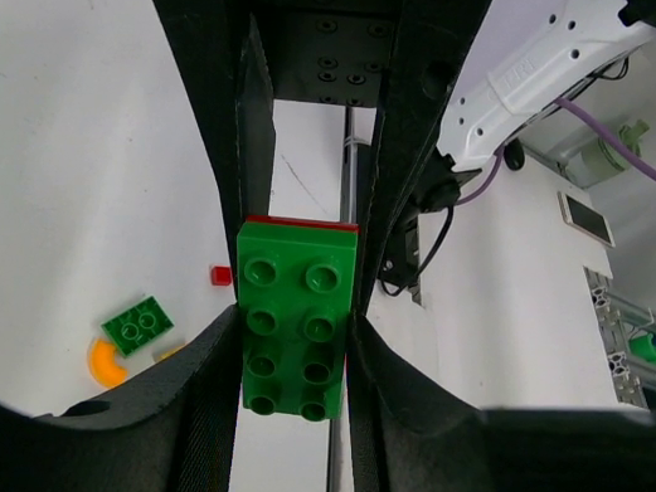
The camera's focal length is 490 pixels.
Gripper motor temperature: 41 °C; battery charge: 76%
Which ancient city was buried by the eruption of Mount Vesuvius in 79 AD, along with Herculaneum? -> Pompeii
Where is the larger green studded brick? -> It is held between the black fingers of the gripper.
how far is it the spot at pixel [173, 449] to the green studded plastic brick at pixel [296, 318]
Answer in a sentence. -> That's roughly 6.6cm.
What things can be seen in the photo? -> Toy bricks, black gripper fingers, an orange curved piece, a white robot arm, cables
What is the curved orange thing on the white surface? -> A small curved orange piece, maybe a toy
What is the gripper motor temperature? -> The gripper motor temperature is 41 °C.
